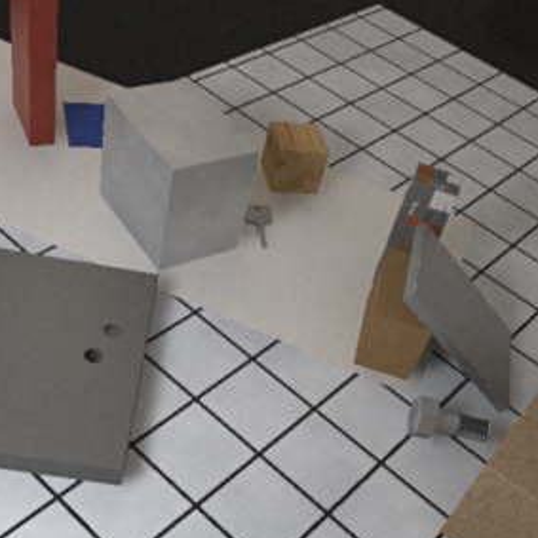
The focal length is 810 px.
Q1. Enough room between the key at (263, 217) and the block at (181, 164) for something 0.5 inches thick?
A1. yes

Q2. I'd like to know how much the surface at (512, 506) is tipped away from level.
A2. about 90 deg

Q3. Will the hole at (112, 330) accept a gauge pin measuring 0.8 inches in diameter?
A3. no

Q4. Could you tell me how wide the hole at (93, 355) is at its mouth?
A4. about 0.5 inches

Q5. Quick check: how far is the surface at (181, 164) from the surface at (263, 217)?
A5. about 5.3 inches

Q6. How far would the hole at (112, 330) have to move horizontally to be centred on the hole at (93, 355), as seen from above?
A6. about 1.0 inches

